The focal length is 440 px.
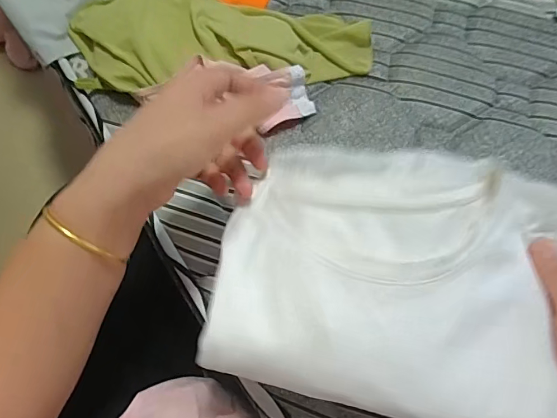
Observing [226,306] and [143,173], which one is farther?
[226,306]

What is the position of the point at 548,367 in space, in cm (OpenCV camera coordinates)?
(19.1, 11.5, 32.7)

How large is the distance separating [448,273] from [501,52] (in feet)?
1.26

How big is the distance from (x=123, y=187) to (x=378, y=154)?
0.20 meters

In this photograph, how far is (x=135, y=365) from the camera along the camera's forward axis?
416 millimetres

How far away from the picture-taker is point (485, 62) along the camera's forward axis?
0.57m

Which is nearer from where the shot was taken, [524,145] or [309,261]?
[309,261]

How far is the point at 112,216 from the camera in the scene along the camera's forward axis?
26.5 cm

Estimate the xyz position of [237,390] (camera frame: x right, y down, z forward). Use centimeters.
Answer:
(-4.3, 18.9, 43.6)

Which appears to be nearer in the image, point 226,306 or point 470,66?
point 226,306

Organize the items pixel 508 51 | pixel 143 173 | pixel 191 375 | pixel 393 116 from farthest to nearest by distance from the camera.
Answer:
pixel 508 51 → pixel 393 116 → pixel 191 375 → pixel 143 173

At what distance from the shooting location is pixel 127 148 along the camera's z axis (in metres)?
0.26

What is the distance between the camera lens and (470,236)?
32.6cm

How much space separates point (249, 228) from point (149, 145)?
0.10 m

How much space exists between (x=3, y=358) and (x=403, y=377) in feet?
0.88

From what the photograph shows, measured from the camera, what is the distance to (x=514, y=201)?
1.185 ft

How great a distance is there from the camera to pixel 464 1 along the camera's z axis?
61.0 centimetres

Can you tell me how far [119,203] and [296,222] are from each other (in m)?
0.13

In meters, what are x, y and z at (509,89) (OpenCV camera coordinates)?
(0.268, -0.136, 0.563)

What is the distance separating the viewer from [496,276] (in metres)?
0.33

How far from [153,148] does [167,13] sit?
0.29 meters

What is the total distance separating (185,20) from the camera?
493mm

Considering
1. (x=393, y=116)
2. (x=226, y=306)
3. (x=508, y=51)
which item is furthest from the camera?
(x=508, y=51)
